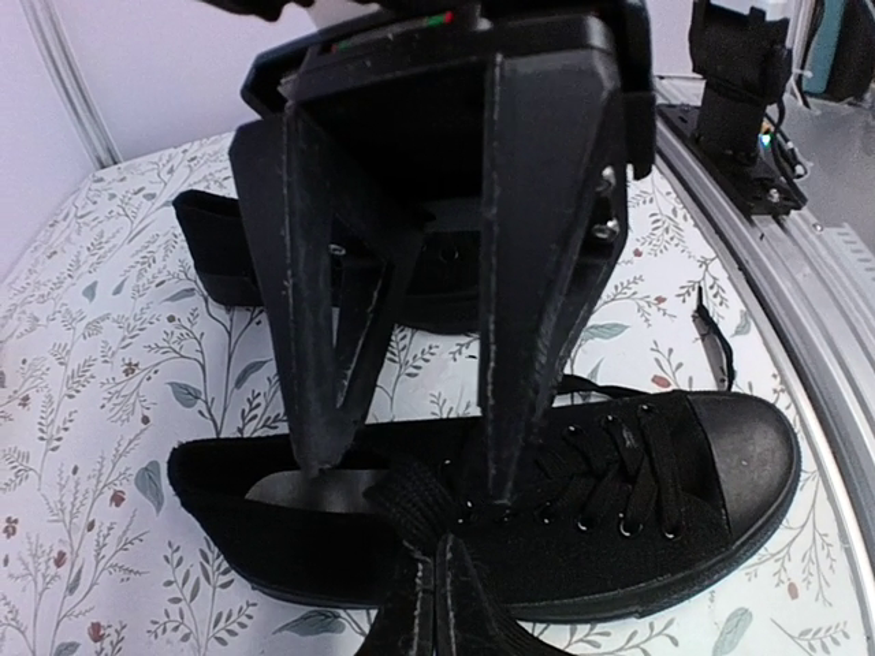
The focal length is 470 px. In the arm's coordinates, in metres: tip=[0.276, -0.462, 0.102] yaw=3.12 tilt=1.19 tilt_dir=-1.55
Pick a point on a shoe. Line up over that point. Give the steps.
Shoe: pixel (661, 488)
Going straight down, the gripper lands at: (460, 608)
Error right in the picture ≈ 0.075 m
Error up in the picture ≈ 0.031 m
Picture right, in the arm's axes = (cos(yaw), sin(yaw)) = (cos(3.12), sin(3.12)) = (-1.000, 0.022)
Picture up, in the arm's axes = (-sin(yaw), cos(yaw)) = (-0.022, -1.000)
Move = error right × picture right + error up × picture up = 0.075 × (-1.000, 0.022) + 0.031 × (-0.022, -1.000) = (-0.076, -0.029) m
New position = tip + move = (0.276, -0.462) + (-0.076, -0.029) = (0.200, -0.491) m
Length of the move = √((-0.076)² + (-0.029)²) = 0.081 m
Lined up before moving (within 0.02 m)? 0.081 ≥ 0.02, so no
